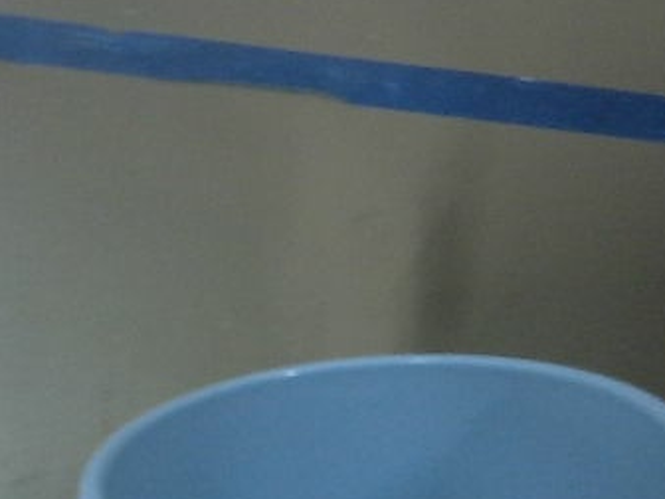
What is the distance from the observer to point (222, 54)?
199 millimetres

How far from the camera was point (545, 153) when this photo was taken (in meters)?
0.200

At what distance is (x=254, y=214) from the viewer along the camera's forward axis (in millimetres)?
202

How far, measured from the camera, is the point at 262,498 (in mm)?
149

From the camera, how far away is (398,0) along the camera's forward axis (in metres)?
0.198

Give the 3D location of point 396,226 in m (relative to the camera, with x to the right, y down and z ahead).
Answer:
(0.014, -0.005, 0.202)

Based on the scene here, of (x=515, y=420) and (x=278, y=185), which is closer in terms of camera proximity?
(x=515, y=420)

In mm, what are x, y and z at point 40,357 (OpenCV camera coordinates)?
(-66, 24, 205)

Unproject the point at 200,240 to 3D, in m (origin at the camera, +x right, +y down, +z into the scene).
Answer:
(-0.029, -0.002, 0.202)

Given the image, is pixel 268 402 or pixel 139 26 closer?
pixel 268 402

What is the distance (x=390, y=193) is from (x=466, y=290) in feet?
0.089

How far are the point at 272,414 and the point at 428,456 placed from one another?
0.027 meters

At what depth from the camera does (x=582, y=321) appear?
0.203 m

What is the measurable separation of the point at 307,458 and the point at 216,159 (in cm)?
7.6

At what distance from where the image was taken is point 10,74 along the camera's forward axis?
20.0 cm

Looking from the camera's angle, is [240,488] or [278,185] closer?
[240,488]

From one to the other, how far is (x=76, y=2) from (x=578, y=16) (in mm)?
107

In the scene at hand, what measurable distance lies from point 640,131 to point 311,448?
0.102 meters

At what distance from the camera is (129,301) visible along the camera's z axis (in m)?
0.204

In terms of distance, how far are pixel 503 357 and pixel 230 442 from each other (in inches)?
2.92

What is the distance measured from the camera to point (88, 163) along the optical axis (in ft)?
0.660
